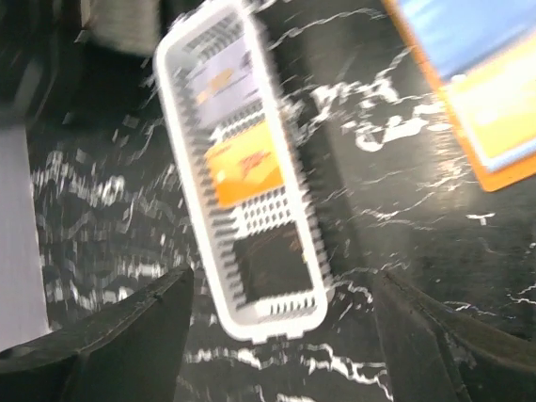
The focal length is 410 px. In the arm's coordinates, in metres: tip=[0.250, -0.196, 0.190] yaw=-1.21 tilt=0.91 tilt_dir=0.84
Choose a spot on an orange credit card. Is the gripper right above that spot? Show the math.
Orange credit card: pixel (243, 159)
Going straight down, the gripper lands at: (405, 233)
Error right in the image ≈ -0.139 m
Error up in the image ≈ 0.058 m
Image right, in the arm's axes = (cos(yaw), sin(yaw)) = (cos(-1.21), sin(-1.21)) = (0.353, -0.936)
Image up, in the arm's axes = (-sin(yaw), cos(yaw)) = (0.936, 0.353)
Move = error right × image right + error up × image up = -0.139 × (0.353, -0.936) + 0.058 × (0.936, 0.353) = (0.005, 0.151) m
Target = tip + move = (0.250, -0.196) + (0.005, 0.151) = (0.255, -0.045) m
Distance to move = √(0.005² + 0.151²) = 0.151 m
Lined up (within 0.02 m)? 0.151 ≥ 0.02, so no
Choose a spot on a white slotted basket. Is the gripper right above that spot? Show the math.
White slotted basket: pixel (287, 314)
Going straight down, the gripper lands at: (405, 233)
Error right in the image ≈ -0.089 m
Error up in the image ≈ -0.070 m
Image right, in the arm's axes = (cos(yaw), sin(yaw)) = (cos(-1.21), sin(-1.21)) = (0.353, -0.936)
Image up, in the arm's axes = (-sin(yaw), cos(yaw)) = (0.936, 0.353)
Move = error right × image right + error up × image up = -0.089 × (0.353, -0.936) + (-0.070) × (0.936, 0.353) = (-0.097, 0.059) m
Target = tip + move = (0.250, -0.196) + (-0.097, 0.059) = (0.153, -0.137) m
Distance to move = √((-0.097)² + 0.059²) = 0.114 m
Lined up (within 0.02 m)? 0.114 ≥ 0.02, so no
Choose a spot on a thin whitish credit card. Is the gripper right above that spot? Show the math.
Thin whitish credit card: pixel (223, 85)
Going straight down, the gripper lands at: (405, 233)
Error right in the image ≈ -0.161 m
Error up in the image ≈ 0.125 m
Image right, in the arm's axes = (cos(yaw), sin(yaw)) = (cos(-1.21), sin(-1.21)) = (0.353, -0.936)
Image up, in the arm's axes = (-sin(yaw), cos(yaw)) = (0.936, 0.353)
Move = error right × image right + error up × image up = -0.161 × (0.353, -0.936) + 0.125 × (0.936, 0.353) = (0.060, 0.195) m
Target = tip + move = (0.250, -0.196) + (0.060, 0.195) = (0.310, -0.001) m
Distance to move = √(0.060² + 0.195²) = 0.204 m
Lined up (within 0.02 m)? 0.204 ≥ 0.02, so no
